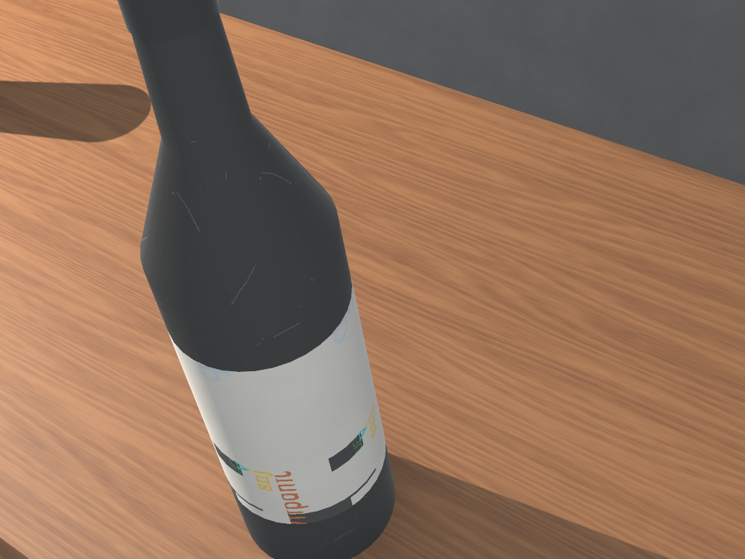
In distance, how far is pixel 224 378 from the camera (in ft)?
1.426

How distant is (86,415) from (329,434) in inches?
8.01

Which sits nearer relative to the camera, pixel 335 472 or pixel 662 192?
pixel 335 472

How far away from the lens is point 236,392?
44.0 centimetres

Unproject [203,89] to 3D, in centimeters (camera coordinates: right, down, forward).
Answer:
(-5.4, -6.1, 36.3)

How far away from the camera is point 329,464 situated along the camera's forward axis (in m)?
0.483

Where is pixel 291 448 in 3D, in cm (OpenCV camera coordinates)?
(-3.3, 6.9, 46.6)

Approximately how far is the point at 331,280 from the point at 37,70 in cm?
51.4

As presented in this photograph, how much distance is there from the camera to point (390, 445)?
22.82 inches

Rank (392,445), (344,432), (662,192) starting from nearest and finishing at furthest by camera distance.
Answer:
(344,432) < (392,445) < (662,192)

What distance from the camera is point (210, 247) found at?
1.293 ft

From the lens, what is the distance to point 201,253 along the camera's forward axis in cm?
39.6

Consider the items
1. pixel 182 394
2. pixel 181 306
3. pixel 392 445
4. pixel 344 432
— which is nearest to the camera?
pixel 181 306

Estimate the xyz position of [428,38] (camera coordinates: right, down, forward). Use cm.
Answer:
(5.4, -23.4, 110.6)

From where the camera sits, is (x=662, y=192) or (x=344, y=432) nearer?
(x=344, y=432)

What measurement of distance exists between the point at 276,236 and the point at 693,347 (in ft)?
0.945

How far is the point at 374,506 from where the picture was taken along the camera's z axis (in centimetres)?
52.7

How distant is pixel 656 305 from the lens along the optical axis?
2.034ft

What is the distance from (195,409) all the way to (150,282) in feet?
0.675

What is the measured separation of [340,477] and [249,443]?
0.049 m

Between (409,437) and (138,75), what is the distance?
38.9 cm

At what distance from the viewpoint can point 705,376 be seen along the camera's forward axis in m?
0.583

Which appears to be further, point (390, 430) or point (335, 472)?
point (390, 430)
